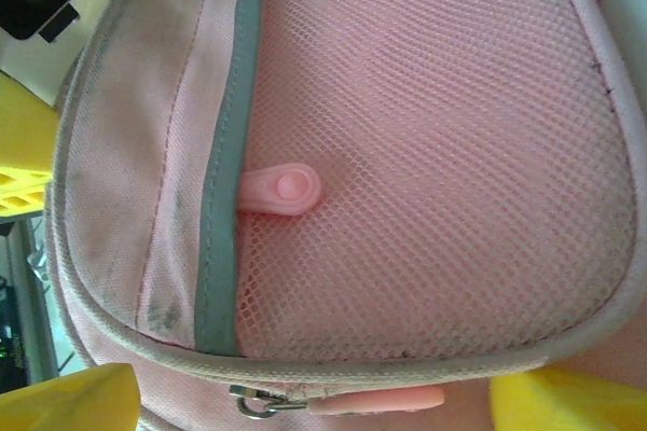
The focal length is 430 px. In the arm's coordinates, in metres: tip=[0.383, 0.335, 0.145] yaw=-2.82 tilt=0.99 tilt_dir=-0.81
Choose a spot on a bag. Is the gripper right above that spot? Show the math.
Bag: pixel (429, 123)
Going straight down, the gripper lands at: (311, 382)
Error right in the picture: about 0.032 m
Error up in the picture: about 0.059 m
Picture right, in the arm's axes = (cos(yaw), sin(yaw)) = (cos(-2.82), sin(-2.82)) = (-0.949, -0.316)
Picture up, in the arm's axes = (-sin(yaw), cos(yaw)) = (0.316, -0.949)
Move = error right * picture right + error up * picture up = 0.032 * (-0.949, -0.316) + 0.059 * (0.316, -0.949) = (-0.012, -0.066) m
Target = tip + move = (0.383, 0.335) + (-0.012, -0.066) = (0.371, 0.269) m
Length of the move = sqrt((-0.012)^2 + (-0.066)^2) = 0.067 m
Lined up (within 0.02 m)? 0.067 >= 0.02, so no
